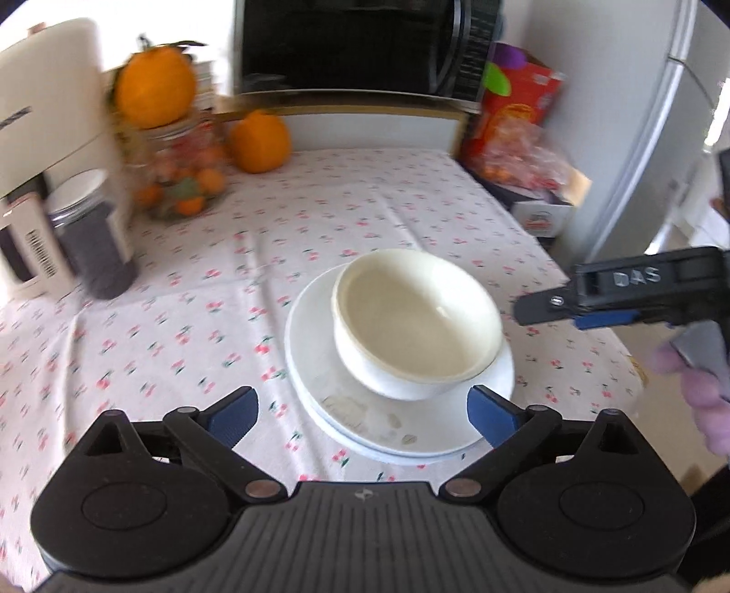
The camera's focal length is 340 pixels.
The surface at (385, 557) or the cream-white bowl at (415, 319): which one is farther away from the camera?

I think the cream-white bowl at (415, 319).

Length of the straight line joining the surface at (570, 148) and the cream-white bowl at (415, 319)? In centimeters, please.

approx 85.0cm

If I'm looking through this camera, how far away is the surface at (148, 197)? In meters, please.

0.336m.

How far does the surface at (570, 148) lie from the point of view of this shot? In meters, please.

The camera is 0.723m from the surface at (570, 148).

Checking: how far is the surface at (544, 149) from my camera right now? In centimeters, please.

Looks like 65.4cm.

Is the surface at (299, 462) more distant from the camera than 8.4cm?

yes

